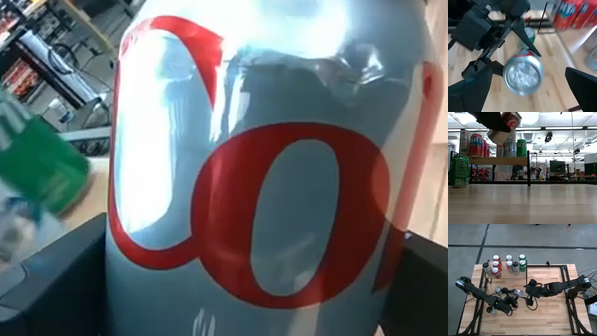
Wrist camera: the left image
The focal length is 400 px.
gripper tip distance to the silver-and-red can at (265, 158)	52 mm
